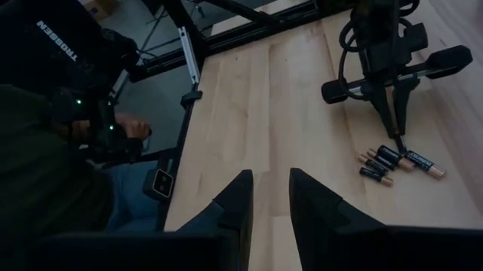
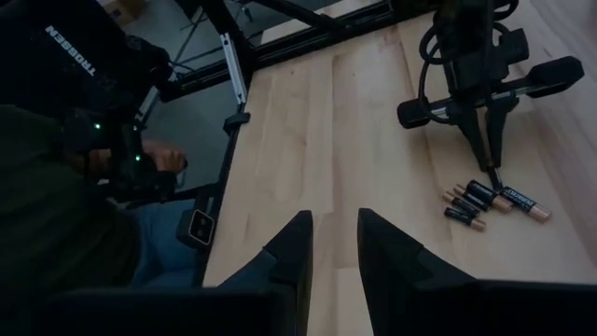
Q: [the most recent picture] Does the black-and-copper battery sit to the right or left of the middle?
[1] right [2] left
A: [1]
